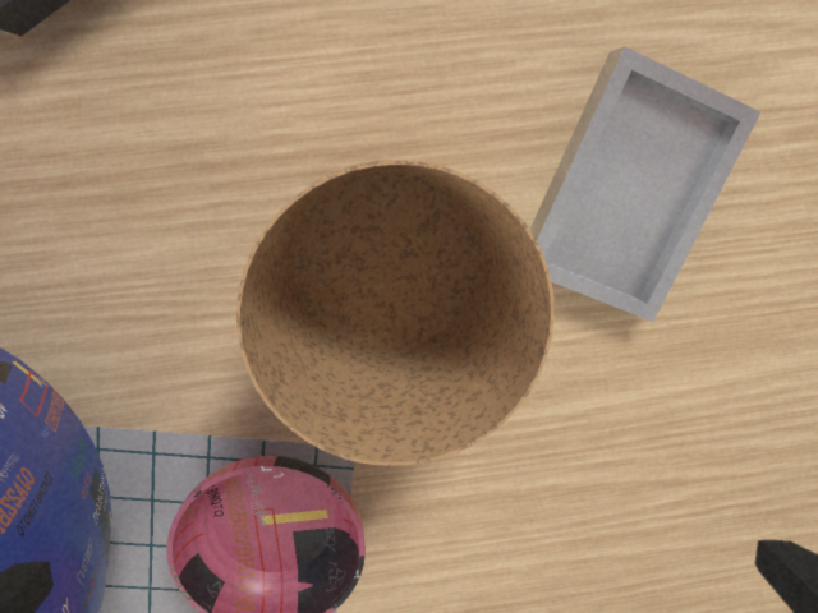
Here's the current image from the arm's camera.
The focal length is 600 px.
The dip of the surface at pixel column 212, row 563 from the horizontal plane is 45 degrees.
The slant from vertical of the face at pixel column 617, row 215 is 90 degrees.
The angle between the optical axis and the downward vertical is 16 degrees.
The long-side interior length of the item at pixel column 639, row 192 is 79 mm.
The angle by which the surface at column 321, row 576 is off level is 48 degrees.
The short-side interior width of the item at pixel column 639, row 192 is 49 mm.
